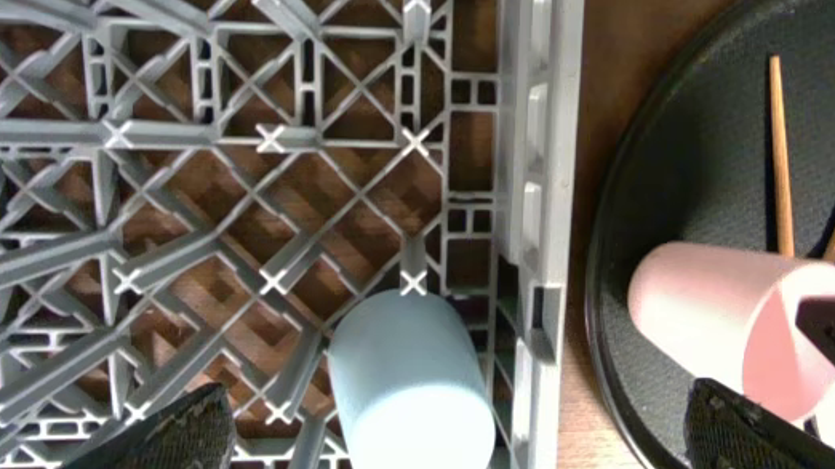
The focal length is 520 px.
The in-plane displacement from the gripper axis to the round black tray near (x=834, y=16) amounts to 21 centimetres to the right and 5 centimetres up.
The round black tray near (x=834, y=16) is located 32 centimetres from the end effector's fingertips.
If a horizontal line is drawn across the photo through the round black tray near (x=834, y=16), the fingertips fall below it.
